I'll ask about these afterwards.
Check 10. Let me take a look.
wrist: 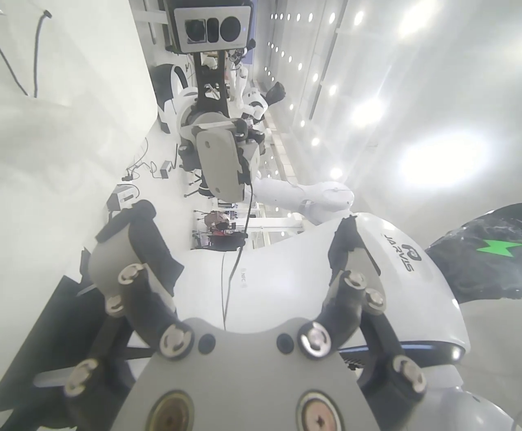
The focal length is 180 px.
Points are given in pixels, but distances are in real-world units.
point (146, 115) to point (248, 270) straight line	20.2 in
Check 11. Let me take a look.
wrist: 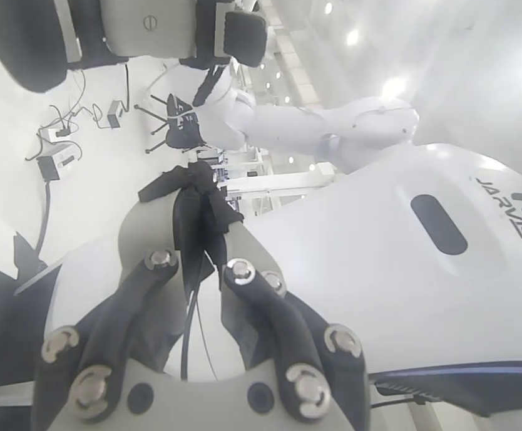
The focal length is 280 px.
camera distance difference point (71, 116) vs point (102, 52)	54.5 in
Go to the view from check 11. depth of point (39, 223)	46.0 in
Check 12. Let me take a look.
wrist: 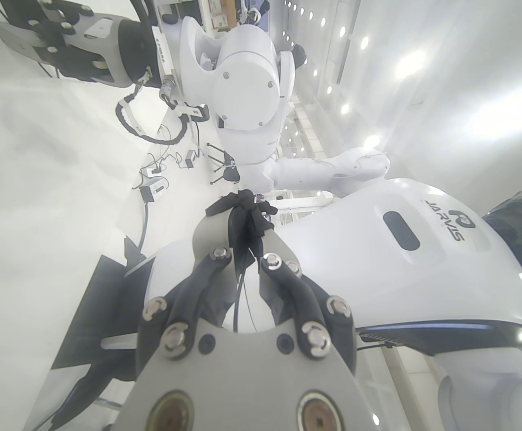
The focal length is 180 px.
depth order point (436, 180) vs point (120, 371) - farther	Point (436, 180)
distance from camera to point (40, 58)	7.3 in
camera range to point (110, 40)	7.0 in
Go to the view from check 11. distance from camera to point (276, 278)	3.7 in
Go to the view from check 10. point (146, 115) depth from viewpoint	20.2 in
